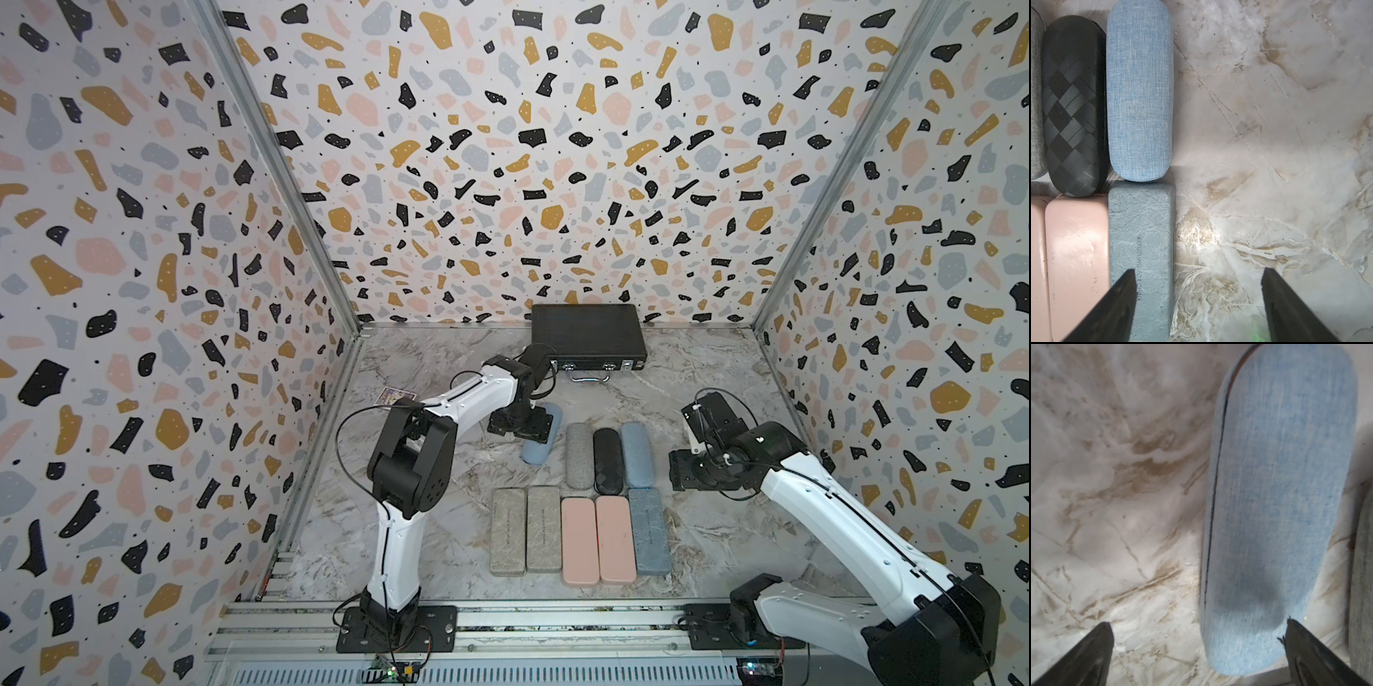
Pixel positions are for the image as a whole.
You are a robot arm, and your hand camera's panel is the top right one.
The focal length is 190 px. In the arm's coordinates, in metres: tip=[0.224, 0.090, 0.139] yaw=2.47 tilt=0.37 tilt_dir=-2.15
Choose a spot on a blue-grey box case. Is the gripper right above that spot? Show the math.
Blue-grey box case: pixel (1141, 237)
Going straight down, the gripper lands at: (1205, 205)
Error right in the picture ≈ -0.064 m
Error up in the picture ≈ -0.022 m
Picture right, in the arm's axes = (cos(yaw), sin(yaw)) = (cos(2.47), sin(2.47)) = (-0.783, 0.622)
Picture up, in the arm's axes = (-sin(yaw), cos(yaw)) = (-0.622, -0.783)
Move = error right · picture right + error up · picture up = -0.064 · (-0.783, 0.622) + (-0.022) · (-0.622, -0.783) = (0.064, -0.023) m
Target = tip + move = (0.224, 0.090) + (0.064, -0.023) = (0.288, 0.067) m
Distance to move = √(0.064² + (-0.023)²) = 0.068 m
Lined up (within 0.02 m)? 0.068 ≥ 0.02, so no
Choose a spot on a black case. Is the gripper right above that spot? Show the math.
Black case: pixel (1073, 103)
Going straight down, the gripper lands at: (1205, 205)
Error right in the picture ≈ -0.120 m
Error up in the picture ≈ 0.098 m
Picture right, in the arm's axes = (cos(yaw), sin(yaw)) = (cos(2.47), sin(2.47)) = (-0.783, 0.622)
Picture up, in the arm's axes = (-sin(yaw), cos(yaw)) = (-0.622, -0.783)
Move = error right · picture right + error up · picture up = -0.120 · (-0.783, 0.622) + 0.098 · (-0.622, -0.783) = (0.033, -0.151) m
Target = tip + move = (0.224, 0.090) + (0.033, -0.151) = (0.257, -0.061) m
Distance to move = √(0.033² + (-0.151)²) = 0.155 m
Lined up (within 0.02 m)? 0.155 ≥ 0.02, so no
